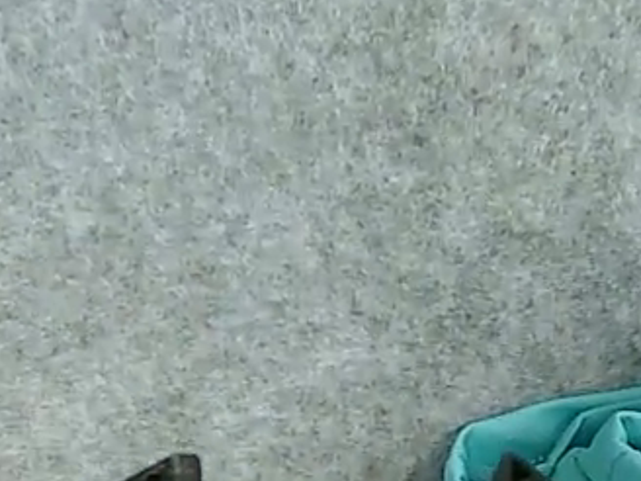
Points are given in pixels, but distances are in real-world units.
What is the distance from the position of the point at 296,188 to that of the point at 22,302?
6.9 cm

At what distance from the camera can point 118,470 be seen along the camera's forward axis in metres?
0.213

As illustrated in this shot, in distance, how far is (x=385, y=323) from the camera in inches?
8.35

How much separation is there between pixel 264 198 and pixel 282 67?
0.095 ft

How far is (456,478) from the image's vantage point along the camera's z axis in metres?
0.207

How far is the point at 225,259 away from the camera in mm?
205

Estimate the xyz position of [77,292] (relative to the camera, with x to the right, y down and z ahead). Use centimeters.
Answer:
(-5.7, 1.2, 20.3)

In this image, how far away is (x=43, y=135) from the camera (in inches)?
7.67

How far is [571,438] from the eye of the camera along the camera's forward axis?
20.8 cm

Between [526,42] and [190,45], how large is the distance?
0.239ft

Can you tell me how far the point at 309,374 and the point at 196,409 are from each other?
0.095 ft

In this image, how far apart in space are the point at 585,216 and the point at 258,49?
0.274 ft

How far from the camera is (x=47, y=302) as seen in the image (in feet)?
0.665

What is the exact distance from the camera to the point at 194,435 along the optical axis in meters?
0.213

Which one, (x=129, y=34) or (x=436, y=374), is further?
(x=436, y=374)

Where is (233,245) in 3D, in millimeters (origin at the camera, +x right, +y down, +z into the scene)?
(-20, 1, 204)

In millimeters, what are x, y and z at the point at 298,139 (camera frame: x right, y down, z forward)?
(-5, -22, 201)

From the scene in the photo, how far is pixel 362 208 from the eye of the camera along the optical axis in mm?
206

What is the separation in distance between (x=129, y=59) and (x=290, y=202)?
1.86 inches
